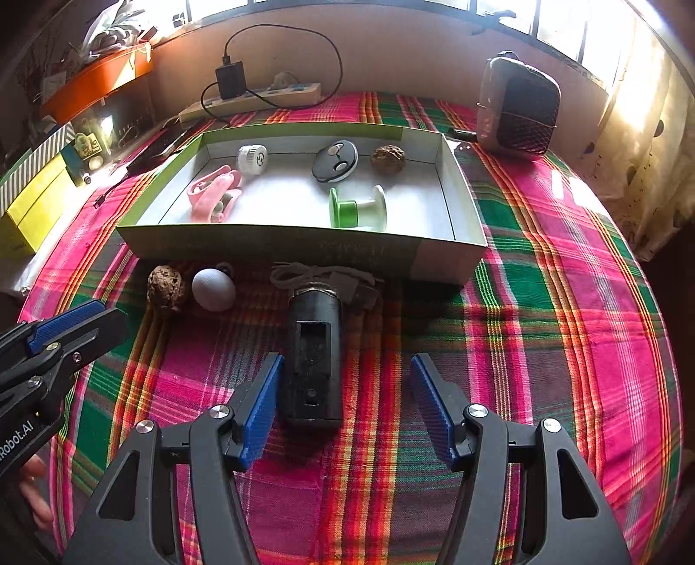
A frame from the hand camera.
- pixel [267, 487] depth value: 9 cm
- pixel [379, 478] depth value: 9 cm
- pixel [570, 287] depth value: 15 cm
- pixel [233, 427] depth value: 7 cm
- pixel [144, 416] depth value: 10 cm
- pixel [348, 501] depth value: 9 cm
